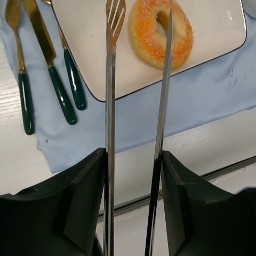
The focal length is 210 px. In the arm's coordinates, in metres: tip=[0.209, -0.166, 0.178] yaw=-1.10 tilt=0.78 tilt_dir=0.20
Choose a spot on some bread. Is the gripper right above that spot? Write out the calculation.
Bread: at (159, 32)
Spot straight below the gripper: (109, 126)
Offset right in the picture: about 0.062 m
Offset up in the picture: about 0.123 m
Picture right, in the arm's axes = (cos(yaw), sin(yaw)) = (cos(-1.10), sin(-1.10)) = (0.454, -0.891)
Picture up, in the arm's axes = (-sin(yaw), cos(yaw)) = (0.891, 0.454)
Move = offset right * picture right + offset up * picture up = 0.062 * (0.454, -0.891) + 0.123 * (0.891, 0.454) = (0.138, 0.001) m
Target = tip + move = (0.209, -0.166) + (0.138, 0.001) = (0.347, -0.165) m
Distance to move = sqrt(0.138^2 + 0.001^2) = 0.138 m
Lined up (within 0.02 m)? 0.138 >= 0.02, so no
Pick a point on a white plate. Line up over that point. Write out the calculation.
White plate: at (221, 32)
Spot straight below the gripper: (109, 126)
Offset right in the picture: about 0.164 m
Offset up in the picture: about 0.137 m
Picture right, in the arm's axes = (cos(yaw), sin(yaw)) = (cos(-1.10), sin(-1.10)) = (0.454, -0.891)
Picture up, in the arm's axes = (-sin(yaw), cos(yaw)) = (0.891, 0.454)
Move = offset right * picture right + offset up * picture up = 0.164 * (0.454, -0.891) + 0.137 * (0.891, 0.454) = (0.197, -0.084) m
Target = tip + move = (0.209, -0.166) + (0.197, -0.084) = (0.406, -0.250) m
Distance to move = sqrt(0.197^2 + (-0.084)^2) = 0.214 m
Already lined up (within 0.02 m)? 0.214 >= 0.02, so no
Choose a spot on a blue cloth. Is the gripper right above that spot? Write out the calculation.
Blue cloth: at (210, 91)
Spot straight below the gripper: (109, 126)
Offset right in the picture: about 0.162 m
Offset up in the picture: about 0.053 m
Picture right, in the arm's axes = (cos(yaw), sin(yaw)) = (cos(-1.10), sin(-1.10)) = (0.454, -0.891)
Picture up, in the arm's axes = (-sin(yaw), cos(yaw)) = (0.891, 0.454)
Move = offset right * picture right + offset up * picture up = 0.162 * (0.454, -0.891) + 0.053 * (0.891, 0.454) = (0.121, -0.120) m
Target = tip + move = (0.209, -0.166) + (0.121, -0.120) = (0.330, -0.286) m
Distance to move = sqrt(0.121^2 + (-0.120)^2) = 0.170 m
Lined up (within 0.02 m)? 0.170 >= 0.02, so no
